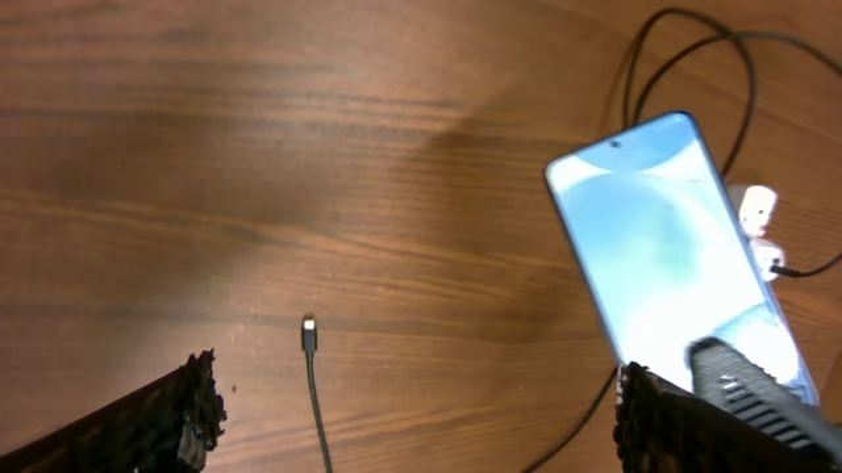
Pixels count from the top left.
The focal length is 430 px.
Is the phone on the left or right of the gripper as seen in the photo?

right

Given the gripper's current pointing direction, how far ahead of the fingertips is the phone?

approximately 104 mm

